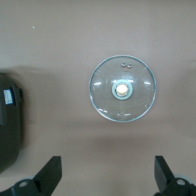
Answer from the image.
Query: To pick up the lid near 122,89, how wide is it across (centimetres)? Number only.
Result: 23.8
Query: how far away is the lid near 122,89 from the camera in this shot
(Unit: centimetres) Number only.
Result: 52.6
